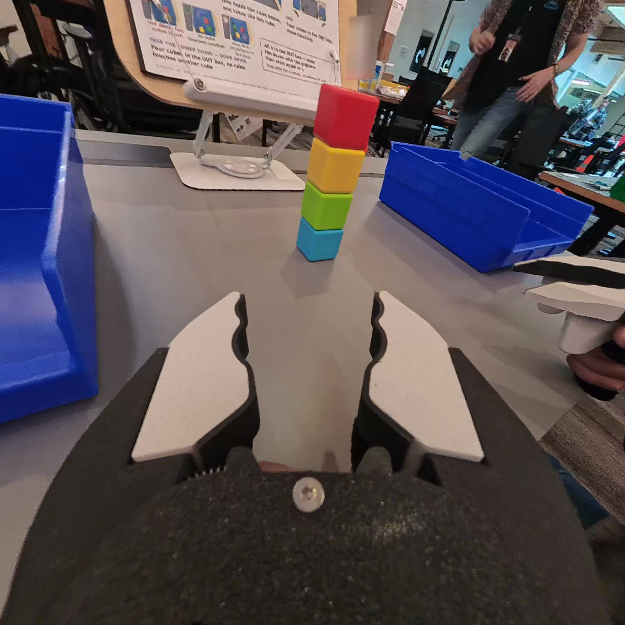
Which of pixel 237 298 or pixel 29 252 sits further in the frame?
pixel 29 252

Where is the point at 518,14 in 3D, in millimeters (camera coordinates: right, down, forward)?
(1195, -1728, 1522)

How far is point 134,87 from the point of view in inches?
51.84

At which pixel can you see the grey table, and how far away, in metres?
(202, 270), 0.277 metres

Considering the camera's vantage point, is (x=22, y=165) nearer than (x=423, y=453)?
No

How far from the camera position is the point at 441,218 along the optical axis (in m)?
0.435

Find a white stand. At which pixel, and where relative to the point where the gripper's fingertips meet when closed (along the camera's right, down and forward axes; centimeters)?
(236, 172), offset (-13.6, -24.4, 33.2)

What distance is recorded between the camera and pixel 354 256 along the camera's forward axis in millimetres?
363

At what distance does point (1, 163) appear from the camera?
0.258 meters

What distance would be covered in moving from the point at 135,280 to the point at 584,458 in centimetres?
157.1

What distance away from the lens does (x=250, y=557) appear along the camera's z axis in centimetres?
4.2

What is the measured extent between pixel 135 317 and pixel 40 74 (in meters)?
2.294

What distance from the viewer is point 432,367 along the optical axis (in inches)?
3.22

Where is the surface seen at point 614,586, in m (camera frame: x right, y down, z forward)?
(0.253, 0.229, 0.219)

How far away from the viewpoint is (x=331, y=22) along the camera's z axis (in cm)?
39.3

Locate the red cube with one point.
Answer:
(345, 116)

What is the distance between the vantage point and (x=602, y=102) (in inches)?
194.43

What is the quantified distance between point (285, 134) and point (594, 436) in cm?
162.3

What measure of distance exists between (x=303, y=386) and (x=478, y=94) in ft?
8.400

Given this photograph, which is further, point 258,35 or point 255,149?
point 255,149
